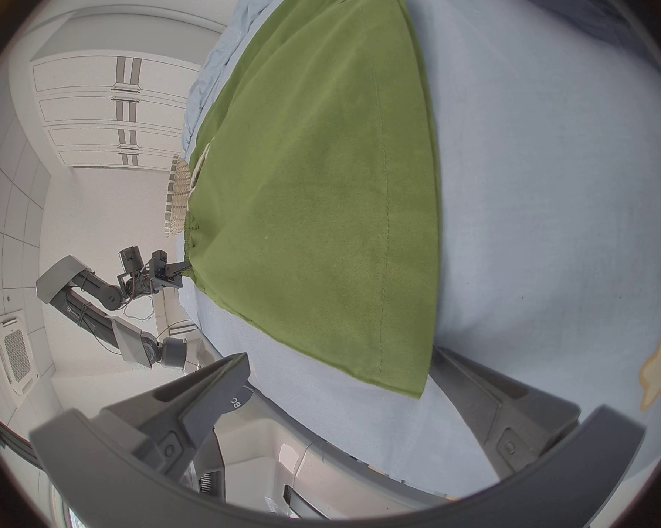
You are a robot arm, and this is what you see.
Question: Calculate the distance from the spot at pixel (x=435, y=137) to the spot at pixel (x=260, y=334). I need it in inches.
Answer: roughly 8.2 in

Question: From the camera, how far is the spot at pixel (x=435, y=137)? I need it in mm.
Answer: roughly 65 mm

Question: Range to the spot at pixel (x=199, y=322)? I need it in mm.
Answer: roughly 450 mm

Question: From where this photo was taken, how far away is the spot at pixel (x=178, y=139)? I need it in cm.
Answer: roughly 131.6 cm

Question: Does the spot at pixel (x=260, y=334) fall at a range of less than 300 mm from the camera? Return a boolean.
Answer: true

